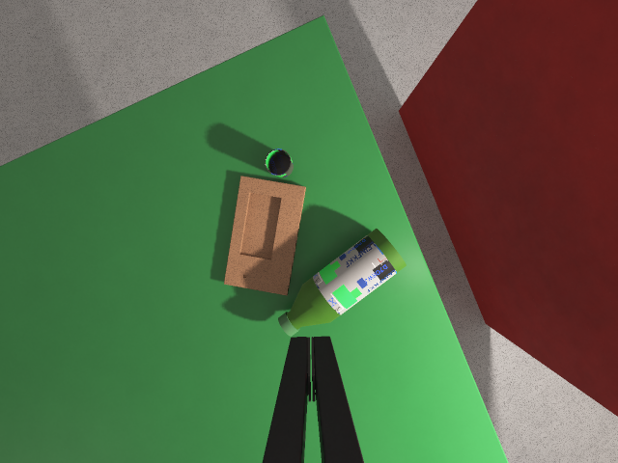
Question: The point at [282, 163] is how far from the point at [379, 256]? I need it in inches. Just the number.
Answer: 7

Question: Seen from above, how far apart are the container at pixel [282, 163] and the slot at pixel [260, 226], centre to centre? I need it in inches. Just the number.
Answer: 3

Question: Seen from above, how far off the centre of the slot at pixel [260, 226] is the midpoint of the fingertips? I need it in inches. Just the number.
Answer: 4

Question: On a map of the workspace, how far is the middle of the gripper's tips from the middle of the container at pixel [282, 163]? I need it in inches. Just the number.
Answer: 6

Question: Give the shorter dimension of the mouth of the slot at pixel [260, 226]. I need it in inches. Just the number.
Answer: 2

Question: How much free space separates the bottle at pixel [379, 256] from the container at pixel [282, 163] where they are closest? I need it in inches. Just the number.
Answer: 5

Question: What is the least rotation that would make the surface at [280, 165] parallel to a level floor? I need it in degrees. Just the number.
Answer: 0

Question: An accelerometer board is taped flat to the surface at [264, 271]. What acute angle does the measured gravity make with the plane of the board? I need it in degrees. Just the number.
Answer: 90

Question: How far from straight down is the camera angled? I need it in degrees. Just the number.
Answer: 4

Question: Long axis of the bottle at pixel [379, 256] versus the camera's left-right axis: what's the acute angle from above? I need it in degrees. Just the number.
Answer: 38

